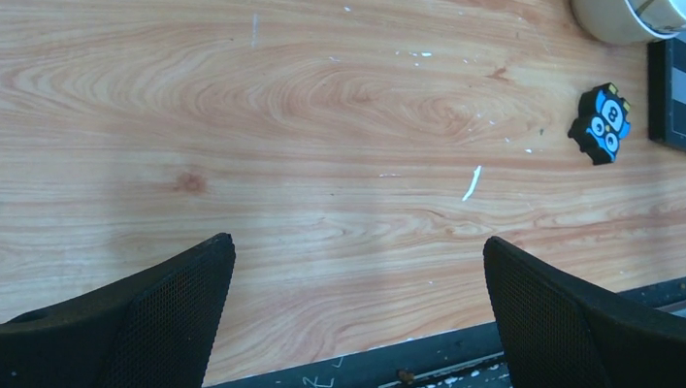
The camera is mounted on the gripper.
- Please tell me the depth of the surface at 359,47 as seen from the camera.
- 29.5 centimetres
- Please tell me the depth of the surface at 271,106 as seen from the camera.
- 26.6 centimetres
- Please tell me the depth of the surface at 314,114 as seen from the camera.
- 27.7 centimetres
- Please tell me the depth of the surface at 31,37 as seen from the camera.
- 21.6 centimetres
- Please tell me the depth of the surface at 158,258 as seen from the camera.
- 23.3 centimetres
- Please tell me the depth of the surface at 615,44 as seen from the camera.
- 38.9 centimetres
